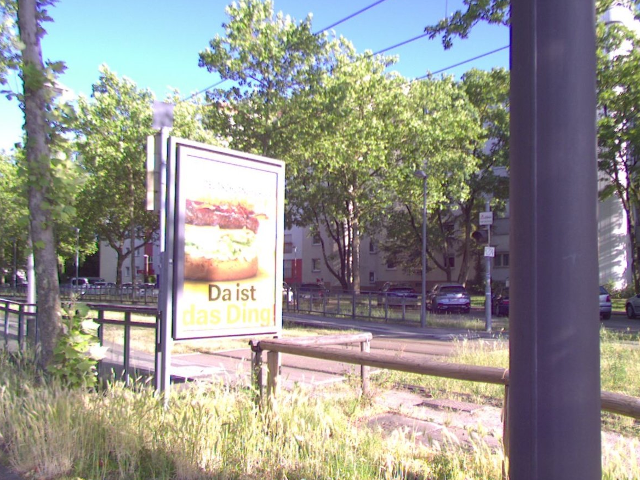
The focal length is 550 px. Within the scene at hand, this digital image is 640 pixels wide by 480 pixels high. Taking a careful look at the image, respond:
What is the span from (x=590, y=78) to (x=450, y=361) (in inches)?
298

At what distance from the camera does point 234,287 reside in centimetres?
585

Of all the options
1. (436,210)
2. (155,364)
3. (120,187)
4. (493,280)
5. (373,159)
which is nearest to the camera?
(155,364)

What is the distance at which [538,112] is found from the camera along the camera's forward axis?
6.47ft

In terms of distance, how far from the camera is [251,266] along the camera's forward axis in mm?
6006

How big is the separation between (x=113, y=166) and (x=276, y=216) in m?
25.4

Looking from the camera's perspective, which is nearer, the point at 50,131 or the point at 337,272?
the point at 50,131

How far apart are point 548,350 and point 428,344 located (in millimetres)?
2766

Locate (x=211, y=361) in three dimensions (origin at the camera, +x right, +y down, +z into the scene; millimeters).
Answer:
(-1872, 2068, 9544)

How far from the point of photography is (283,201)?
21.1 ft

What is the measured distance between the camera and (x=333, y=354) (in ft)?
34.2

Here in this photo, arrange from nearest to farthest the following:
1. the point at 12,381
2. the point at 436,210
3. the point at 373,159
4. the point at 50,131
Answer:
the point at 50,131 < the point at 12,381 < the point at 373,159 < the point at 436,210

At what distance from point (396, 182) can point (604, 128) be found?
30.0 metres

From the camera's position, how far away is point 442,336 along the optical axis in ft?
46.0

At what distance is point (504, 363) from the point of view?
8291mm

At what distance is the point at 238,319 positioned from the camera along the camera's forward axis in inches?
231

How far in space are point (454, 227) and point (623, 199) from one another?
18.2m

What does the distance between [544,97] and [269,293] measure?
4.57 metres

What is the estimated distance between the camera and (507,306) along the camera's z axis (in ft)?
75.8

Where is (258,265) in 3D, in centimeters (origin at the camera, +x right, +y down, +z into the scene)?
(-67, 28, 607)

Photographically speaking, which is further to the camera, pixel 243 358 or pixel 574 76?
pixel 243 358

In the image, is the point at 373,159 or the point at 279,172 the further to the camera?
the point at 373,159

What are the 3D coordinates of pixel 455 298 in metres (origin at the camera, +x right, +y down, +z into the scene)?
(6.40, 2.70, 25.37)
